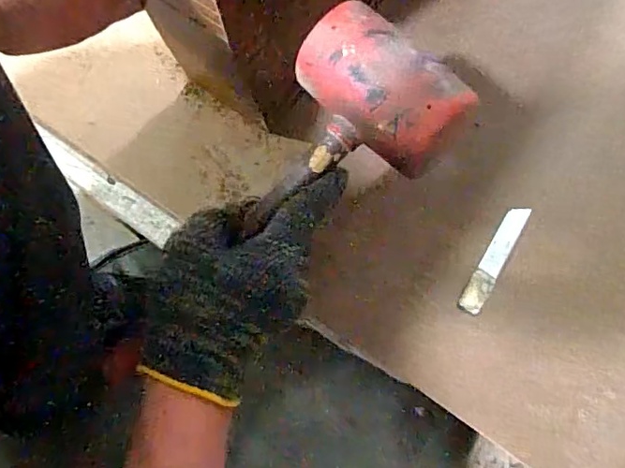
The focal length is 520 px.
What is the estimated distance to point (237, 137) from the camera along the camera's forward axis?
48.8 centimetres

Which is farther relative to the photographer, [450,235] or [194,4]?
[450,235]

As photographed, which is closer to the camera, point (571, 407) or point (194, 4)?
point (194, 4)

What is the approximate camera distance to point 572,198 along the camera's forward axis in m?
0.440

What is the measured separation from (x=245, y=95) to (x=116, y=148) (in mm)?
131

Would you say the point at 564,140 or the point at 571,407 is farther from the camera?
the point at 564,140

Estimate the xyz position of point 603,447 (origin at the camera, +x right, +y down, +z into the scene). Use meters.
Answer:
(0.215, 0.158, 0.380)

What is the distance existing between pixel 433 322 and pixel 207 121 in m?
0.272

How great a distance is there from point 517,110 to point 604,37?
13.0 centimetres

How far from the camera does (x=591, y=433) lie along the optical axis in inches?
15.10

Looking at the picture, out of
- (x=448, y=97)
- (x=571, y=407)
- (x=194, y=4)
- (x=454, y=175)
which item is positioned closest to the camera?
(x=448, y=97)

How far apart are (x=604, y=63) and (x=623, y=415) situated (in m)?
0.319

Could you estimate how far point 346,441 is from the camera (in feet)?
1.691

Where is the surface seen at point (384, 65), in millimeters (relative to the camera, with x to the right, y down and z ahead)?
(41, -96, 297)

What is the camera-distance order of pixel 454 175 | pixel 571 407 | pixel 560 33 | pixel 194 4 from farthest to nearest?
pixel 560 33, pixel 454 175, pixel 571 407, pixel 194 4

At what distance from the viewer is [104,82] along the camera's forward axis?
512 mm

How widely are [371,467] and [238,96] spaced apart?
1.228ft

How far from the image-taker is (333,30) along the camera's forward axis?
308mm

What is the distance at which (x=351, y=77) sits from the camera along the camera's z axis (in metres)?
0.304

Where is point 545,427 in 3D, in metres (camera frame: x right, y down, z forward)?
(0.176, 0.146, 0.390)

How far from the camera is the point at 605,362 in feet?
1.306

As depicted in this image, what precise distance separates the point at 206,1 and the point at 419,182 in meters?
0.223

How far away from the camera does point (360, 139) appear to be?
32.3cm
